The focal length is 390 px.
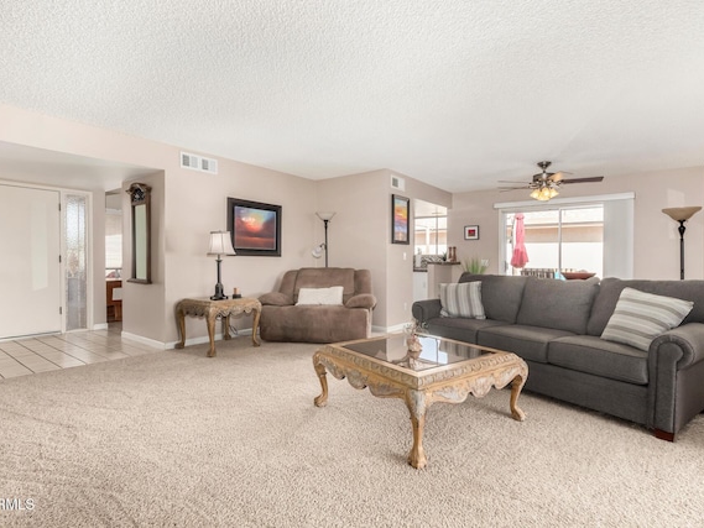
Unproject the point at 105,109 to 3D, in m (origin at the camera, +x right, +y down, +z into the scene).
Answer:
(-2.12, -1.33, 3.34)

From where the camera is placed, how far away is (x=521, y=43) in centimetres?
236

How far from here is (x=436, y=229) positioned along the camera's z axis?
8956mm

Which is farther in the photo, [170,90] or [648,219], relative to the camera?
[648,219]

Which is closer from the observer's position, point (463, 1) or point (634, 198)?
point (463, 1)

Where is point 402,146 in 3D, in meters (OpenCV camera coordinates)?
(0.57, -1.33, 4.48)

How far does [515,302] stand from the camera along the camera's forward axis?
3710 mm

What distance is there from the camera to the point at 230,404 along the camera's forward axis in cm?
273

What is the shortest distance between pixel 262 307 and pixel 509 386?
298cm

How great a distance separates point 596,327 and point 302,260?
4050 millimetres

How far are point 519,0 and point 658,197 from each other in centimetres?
521

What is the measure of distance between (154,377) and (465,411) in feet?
8.37

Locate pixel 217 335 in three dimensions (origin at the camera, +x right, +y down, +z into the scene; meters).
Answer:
(-1.73, 0.92, 4.99)

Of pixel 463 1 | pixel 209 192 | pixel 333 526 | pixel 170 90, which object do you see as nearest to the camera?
pixel 333 526

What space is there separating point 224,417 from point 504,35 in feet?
9.35

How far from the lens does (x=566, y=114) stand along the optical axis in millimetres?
3487

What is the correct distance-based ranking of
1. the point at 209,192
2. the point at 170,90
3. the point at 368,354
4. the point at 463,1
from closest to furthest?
the point at 463,1 < the point at 368,354 < the point at 170,90 < the point at 209,192

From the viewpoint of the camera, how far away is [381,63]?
258 cm

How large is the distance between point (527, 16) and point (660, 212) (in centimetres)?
507

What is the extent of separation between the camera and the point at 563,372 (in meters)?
2.72

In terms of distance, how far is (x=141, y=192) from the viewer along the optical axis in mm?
4643

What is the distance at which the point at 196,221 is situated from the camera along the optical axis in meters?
4.73

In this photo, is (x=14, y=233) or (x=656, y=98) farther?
(x=14, y=233)
